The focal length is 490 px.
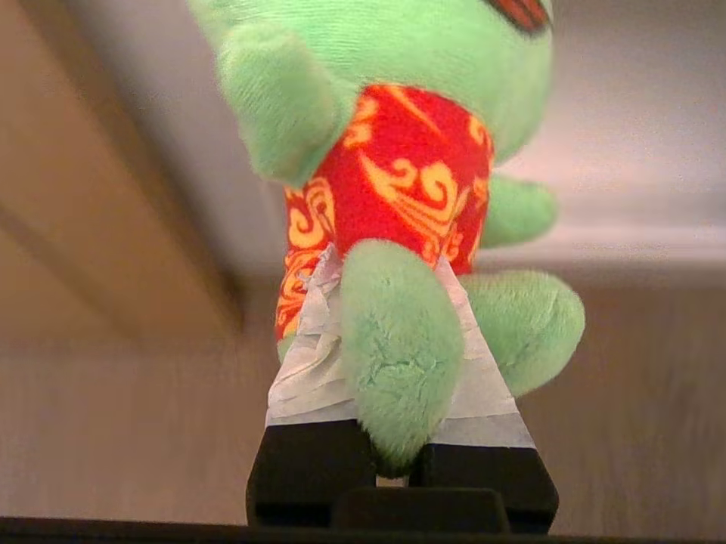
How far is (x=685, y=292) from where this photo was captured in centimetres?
83.6

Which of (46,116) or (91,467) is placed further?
(91,467)

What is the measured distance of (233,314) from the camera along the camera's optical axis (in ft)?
2.41

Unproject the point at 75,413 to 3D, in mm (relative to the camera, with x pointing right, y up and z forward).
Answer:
(-458, -226, 744)

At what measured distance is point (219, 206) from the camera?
656mm

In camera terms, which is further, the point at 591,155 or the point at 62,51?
the point at 591,155

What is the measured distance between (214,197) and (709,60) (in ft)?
1.83

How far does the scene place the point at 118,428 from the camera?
0.73 m

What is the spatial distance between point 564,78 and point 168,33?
0.39 metres

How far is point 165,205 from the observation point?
486 millimetres

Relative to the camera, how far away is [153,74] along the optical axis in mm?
463

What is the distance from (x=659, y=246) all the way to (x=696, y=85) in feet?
1.10

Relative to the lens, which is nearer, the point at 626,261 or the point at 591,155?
the point at 591,155

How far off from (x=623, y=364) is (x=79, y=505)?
0.84 meters

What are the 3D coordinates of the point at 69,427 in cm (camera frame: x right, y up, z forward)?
(-46.2, -24.4, 73.4)

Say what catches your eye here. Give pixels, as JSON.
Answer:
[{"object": "frog", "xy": [420, 166]}]

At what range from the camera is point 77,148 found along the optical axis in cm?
38.3

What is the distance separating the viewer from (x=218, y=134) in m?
0.54
